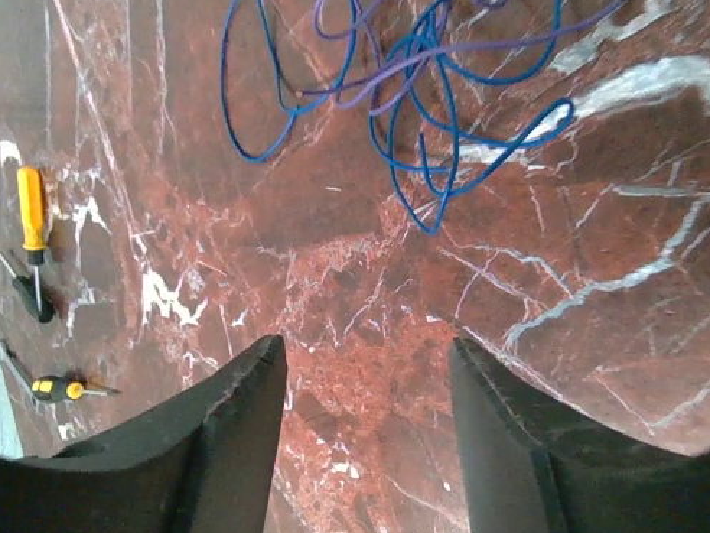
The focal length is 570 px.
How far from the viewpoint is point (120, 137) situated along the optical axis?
388 mm

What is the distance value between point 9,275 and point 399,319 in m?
0.558

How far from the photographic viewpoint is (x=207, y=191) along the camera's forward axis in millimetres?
324

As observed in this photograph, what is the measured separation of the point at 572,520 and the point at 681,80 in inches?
5.32

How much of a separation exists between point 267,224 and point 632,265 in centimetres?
17.8

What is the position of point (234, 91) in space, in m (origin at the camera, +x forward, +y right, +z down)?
(0.292, -0.061, -0.089)

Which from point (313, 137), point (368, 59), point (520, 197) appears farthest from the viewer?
point (313, 137)

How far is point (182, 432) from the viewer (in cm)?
7.9

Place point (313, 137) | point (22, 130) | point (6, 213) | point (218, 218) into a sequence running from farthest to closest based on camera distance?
point (6, 213) > point (22, 130) > point (218, 218) > point (313, 137)

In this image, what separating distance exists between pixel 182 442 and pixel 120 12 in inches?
14.18

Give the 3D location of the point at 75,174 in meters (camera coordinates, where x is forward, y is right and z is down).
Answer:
(0.452, -0.220, -0.073)

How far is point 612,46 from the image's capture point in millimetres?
162

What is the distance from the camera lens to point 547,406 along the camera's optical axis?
0.093 metres

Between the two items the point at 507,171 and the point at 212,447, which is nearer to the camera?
the point at 212,447

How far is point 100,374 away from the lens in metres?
0.490

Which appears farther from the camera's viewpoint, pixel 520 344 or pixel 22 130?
pixel 22 130

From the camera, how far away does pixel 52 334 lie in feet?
1.842

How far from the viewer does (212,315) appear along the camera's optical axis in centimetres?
34.2

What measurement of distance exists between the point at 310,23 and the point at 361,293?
11.9cm

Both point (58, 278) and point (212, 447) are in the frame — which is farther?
point (58, 278)

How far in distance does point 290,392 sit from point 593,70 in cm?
21.1

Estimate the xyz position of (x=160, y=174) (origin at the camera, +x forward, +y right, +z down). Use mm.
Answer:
(358, -121, -58)

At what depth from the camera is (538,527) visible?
7.0cm
